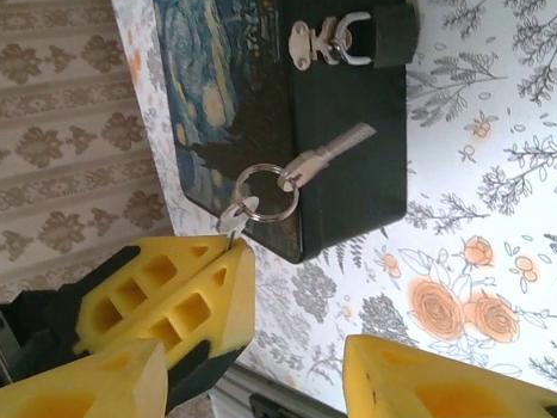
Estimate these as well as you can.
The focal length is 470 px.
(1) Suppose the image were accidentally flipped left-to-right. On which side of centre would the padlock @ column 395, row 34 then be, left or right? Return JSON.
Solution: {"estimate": "left"}
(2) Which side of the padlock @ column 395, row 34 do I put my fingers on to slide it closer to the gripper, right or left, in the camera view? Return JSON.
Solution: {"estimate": "right"}
